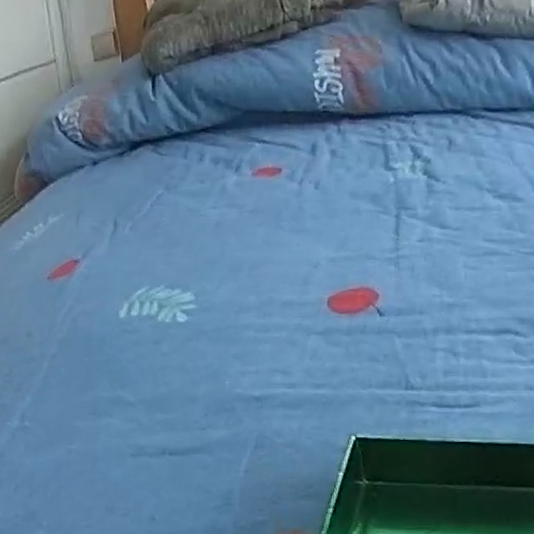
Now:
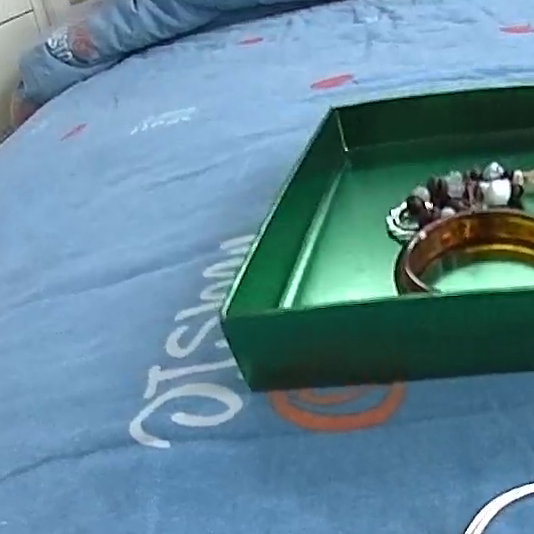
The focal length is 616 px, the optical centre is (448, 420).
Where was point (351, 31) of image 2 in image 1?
[380, 188]
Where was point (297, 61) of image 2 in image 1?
[316, 235]
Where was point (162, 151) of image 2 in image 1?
[152, 376]
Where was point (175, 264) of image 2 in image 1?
out of view
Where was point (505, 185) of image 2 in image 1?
out of view
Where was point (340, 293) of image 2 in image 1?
out of view
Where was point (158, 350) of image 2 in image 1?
out of view
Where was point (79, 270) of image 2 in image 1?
out of view
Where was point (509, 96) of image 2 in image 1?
out of view
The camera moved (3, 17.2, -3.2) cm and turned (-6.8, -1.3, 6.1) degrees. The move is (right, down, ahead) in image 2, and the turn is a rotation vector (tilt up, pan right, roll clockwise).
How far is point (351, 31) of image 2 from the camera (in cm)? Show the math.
Same point in image 1: (380, 188)
Lens distortion: too large to triangulate
Depth by eye ≈ 69.6 cm
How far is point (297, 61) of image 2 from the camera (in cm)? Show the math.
Same point in image 1: (316, 235)
Lens distortion: too large to triangulate
Depth by eye ≈ 60.9 cm
